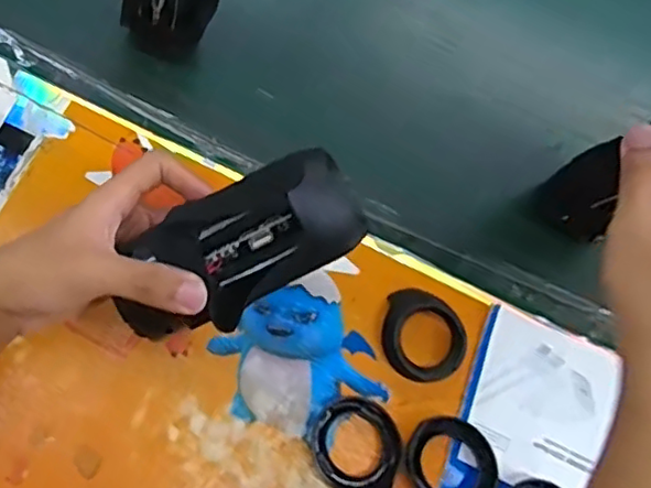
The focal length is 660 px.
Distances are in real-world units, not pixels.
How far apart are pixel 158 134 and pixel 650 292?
33.5 centimetres

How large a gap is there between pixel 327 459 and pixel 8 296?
24.9 cm

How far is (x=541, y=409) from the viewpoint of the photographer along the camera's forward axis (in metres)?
0.552

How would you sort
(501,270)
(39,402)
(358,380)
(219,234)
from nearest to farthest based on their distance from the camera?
(219,234), (39,402), (358,380), (501,270)

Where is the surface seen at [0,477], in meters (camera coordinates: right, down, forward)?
(-0.214, 0.155, 0.416)

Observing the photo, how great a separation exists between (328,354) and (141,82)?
276 mm

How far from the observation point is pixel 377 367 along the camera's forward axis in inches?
20.38

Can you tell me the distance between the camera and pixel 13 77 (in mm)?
485

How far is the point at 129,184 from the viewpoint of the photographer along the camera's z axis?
1.281 feet

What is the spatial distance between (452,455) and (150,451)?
0.214 meters

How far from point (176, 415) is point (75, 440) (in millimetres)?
71

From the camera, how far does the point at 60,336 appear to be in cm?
45.0

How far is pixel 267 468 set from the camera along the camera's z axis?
1.563 ft

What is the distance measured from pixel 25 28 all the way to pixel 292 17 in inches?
13.95

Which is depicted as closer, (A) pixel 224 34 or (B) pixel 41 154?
(B) pixel 41 154

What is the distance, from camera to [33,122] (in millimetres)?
479

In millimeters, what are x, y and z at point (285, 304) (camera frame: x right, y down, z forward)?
(-34, 44, 507)

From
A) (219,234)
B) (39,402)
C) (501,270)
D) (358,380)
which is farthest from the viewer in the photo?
(501,270)

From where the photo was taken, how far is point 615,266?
1.336 feet

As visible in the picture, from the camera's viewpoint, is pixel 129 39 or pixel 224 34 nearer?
pixel 129 39

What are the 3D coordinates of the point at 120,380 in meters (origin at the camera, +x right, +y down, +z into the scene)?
(-0.146, 0.097, 0.459)

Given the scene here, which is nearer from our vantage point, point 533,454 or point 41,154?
point 41,154

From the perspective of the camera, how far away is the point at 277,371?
19.53 inches
